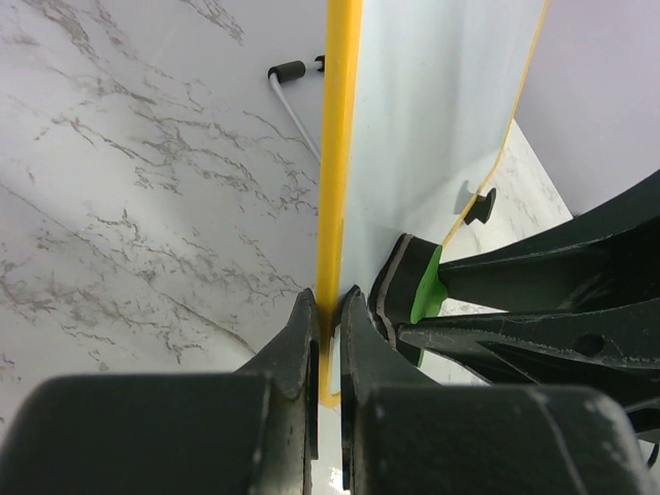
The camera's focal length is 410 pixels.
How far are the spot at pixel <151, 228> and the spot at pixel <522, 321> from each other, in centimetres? ~15.1 centimetres
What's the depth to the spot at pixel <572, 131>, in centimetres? ~64.6 centimetres
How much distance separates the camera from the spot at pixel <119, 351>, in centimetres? ~14.6 centimetres
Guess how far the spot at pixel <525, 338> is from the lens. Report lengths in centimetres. ~14.5 centimetres
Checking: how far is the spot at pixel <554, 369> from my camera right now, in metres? ~0.152 metres
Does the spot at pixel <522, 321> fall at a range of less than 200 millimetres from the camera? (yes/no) yes
